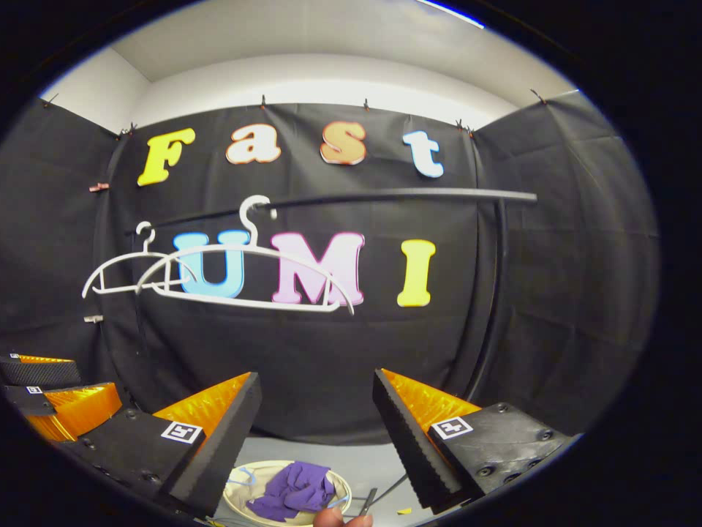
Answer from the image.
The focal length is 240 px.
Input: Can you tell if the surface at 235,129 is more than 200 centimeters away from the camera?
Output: Nope
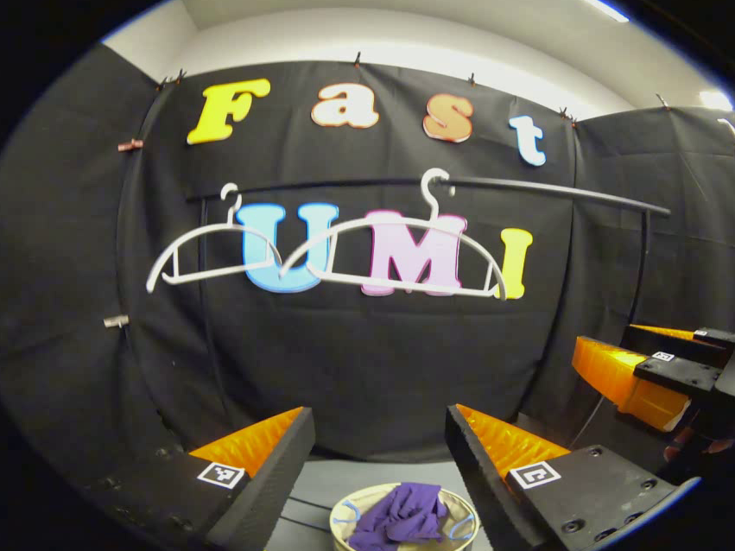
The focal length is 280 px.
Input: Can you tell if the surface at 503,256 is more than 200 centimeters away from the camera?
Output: Nope
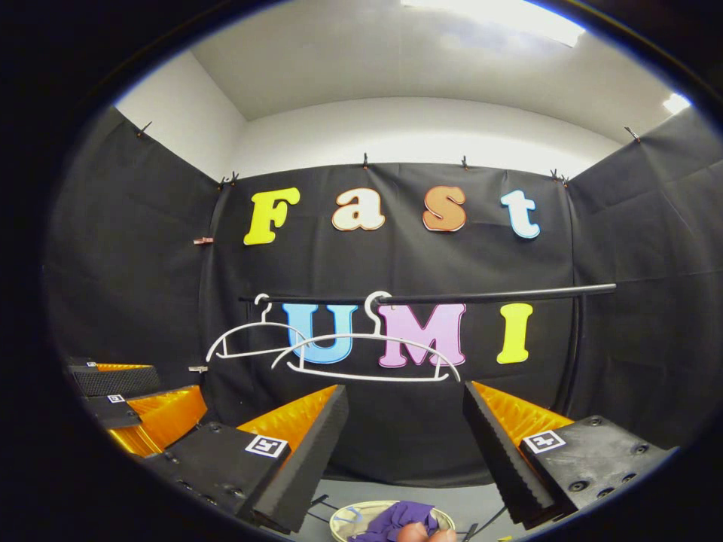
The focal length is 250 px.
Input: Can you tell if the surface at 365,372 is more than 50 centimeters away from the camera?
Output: Yep
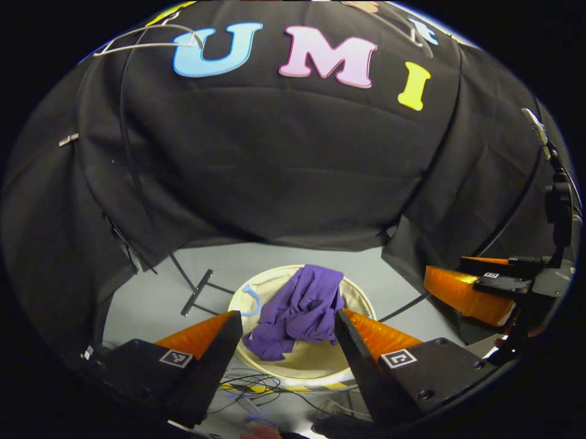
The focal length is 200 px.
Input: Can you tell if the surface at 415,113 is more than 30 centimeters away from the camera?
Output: Yep
